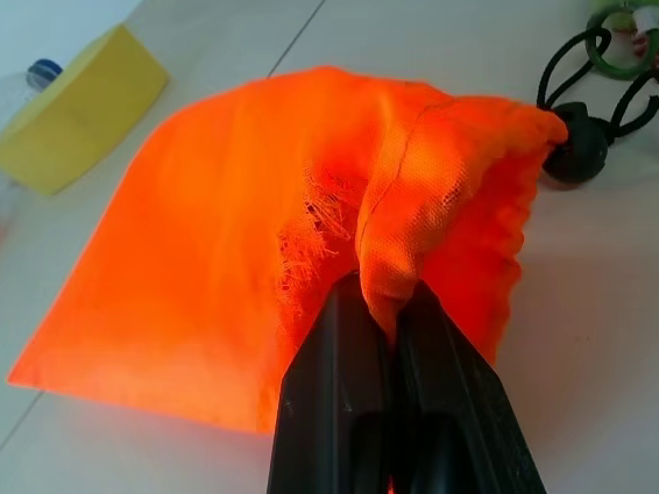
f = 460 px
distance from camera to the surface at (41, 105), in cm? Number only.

33.0

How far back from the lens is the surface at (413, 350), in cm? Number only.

6.7

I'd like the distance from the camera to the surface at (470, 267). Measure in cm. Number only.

10.7

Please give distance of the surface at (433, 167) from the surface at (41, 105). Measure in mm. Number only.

353

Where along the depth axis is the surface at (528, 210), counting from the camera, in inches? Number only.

4.4

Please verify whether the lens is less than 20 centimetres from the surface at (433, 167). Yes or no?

yes

